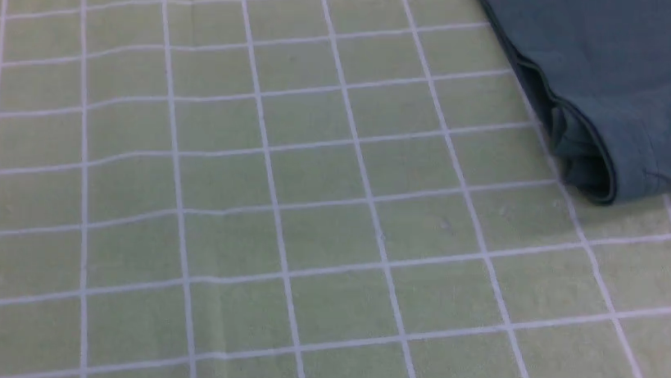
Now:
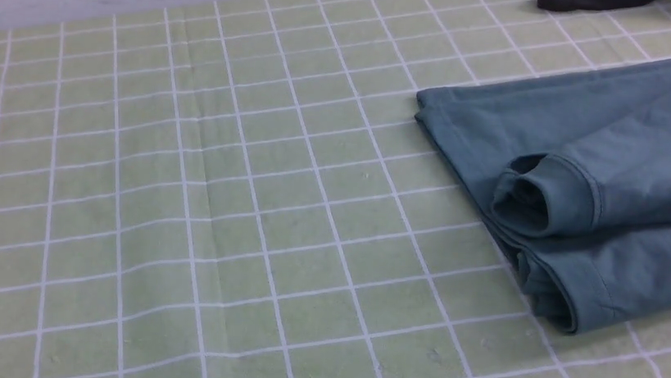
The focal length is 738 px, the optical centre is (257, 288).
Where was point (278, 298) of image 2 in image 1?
[270, 150]
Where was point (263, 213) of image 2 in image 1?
[257, 45]
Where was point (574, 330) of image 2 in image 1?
[610, 200]
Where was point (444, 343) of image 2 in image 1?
[458, 211]
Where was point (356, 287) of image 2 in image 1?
[361, 141]
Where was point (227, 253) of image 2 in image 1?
[212, 91]
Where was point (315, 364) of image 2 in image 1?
[308, 228]
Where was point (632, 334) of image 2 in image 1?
[669, 211]
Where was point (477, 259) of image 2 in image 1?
[503, 114]
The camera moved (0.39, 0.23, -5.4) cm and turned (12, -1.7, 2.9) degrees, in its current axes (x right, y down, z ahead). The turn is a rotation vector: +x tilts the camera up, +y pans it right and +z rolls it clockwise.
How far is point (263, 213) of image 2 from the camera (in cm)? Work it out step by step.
In image 1: (257, 45)
Lens distortion: small
With the camera's turn undone = (257, 45) rotated by (-12, 1.7, -2.9) degrees = (271, 207)
Disparity in x = 271 - 263 = 8 px, too small to triangulate
Estimated depth ≈ 48.9 cm
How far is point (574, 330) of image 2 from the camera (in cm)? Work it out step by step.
In image 1: (610, 200)
Lens distortion: small
With the camera's turn undone = (610, 200) rotated by (-12, 1.7, -2.9) degrees = (634, 336)
Disparity in x = 634 - 574 = 60 px
Pixels from centre = 634 - 257 = 377 px
Depth = (focal length × move right - pixels from centre × move ahead) / disparity = (738 × 0.39 - 377 × (-5.4)) / 60 = (287.82 - (-2035.8)) / 60 = 2323.62 / 60 = 38.7 cm
